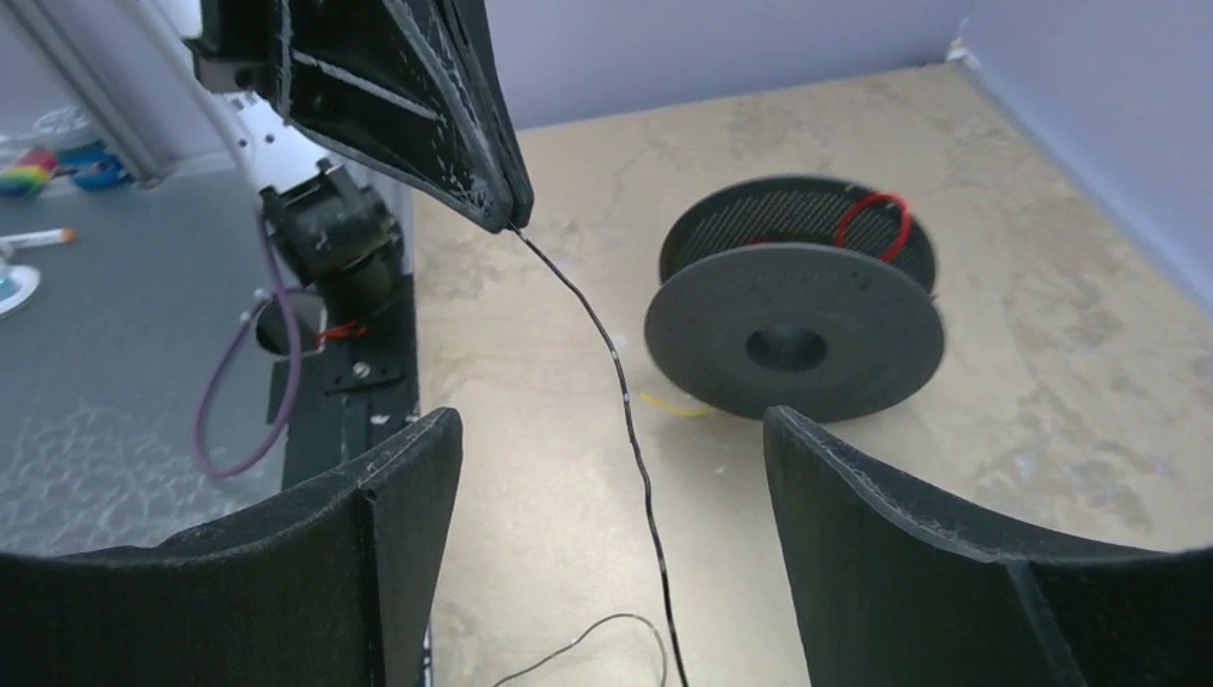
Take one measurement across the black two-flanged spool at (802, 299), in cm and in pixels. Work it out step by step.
Actual size: about 16.6 cm
Endpoints: (654, 299), (931, 299)
Size in the image = 931 - 654 = 277 px
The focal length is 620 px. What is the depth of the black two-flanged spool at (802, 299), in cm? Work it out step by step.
Depth = focal length * actual size / size in the image = 620 * 16.6 / 277 = 37.2 cm
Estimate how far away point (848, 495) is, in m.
0.094
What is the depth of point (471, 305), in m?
0.596
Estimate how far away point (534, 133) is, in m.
0.750
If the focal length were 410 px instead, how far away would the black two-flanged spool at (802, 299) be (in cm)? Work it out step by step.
Depth = focal length * actual size / size in the image = 410 * 16.6 / 277 = 24.6 cm
